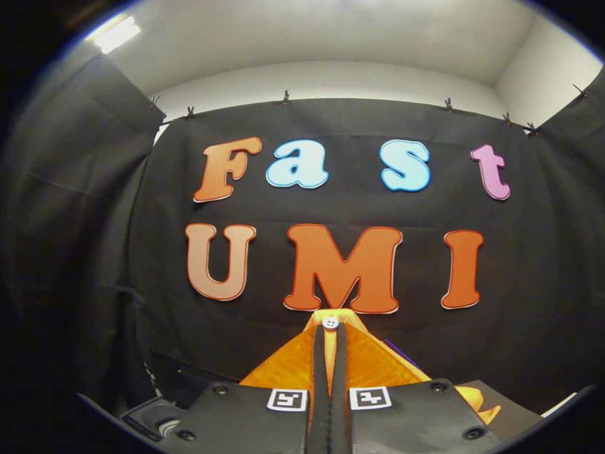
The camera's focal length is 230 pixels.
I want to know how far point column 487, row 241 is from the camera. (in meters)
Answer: Roughly 0.652 m from the viewpoint.
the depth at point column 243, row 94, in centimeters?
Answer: 147.5 cm.
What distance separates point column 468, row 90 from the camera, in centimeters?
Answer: Around 121.5 cm.
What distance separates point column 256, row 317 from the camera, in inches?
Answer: It's roughly 29.4 in from the lens.
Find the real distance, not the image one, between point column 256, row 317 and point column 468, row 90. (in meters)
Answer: They're about 2.283 m apart.
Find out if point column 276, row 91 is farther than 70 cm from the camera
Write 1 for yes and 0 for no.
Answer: 1
